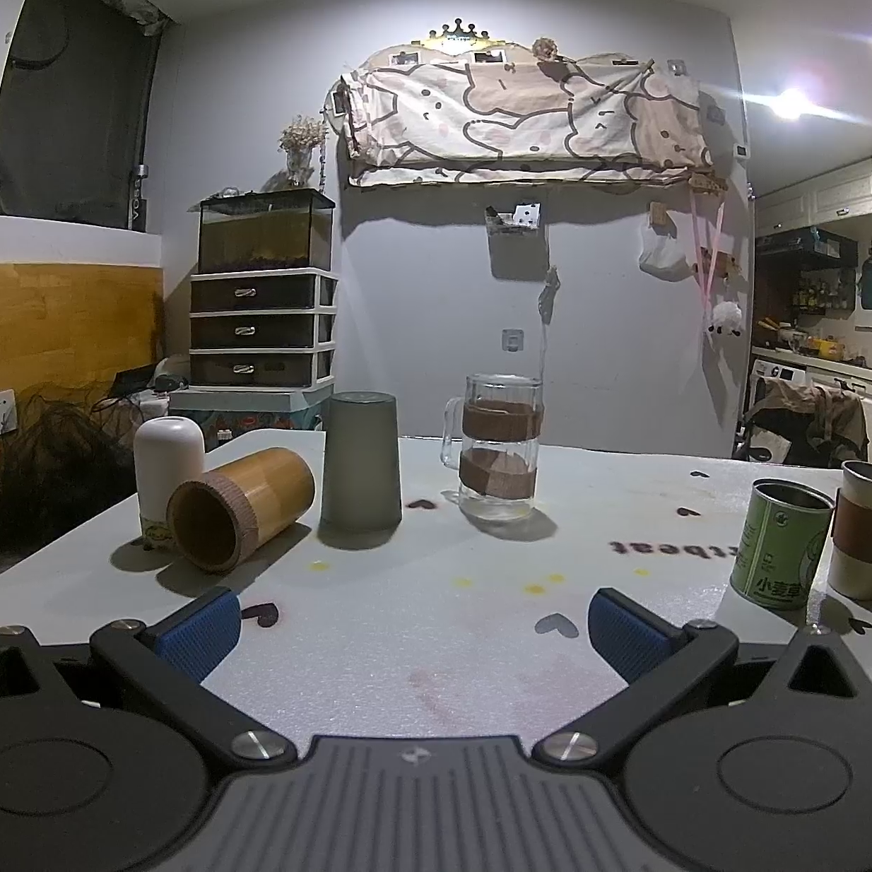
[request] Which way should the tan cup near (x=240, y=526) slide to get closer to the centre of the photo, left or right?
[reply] right
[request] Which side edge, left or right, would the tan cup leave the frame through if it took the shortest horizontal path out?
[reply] left
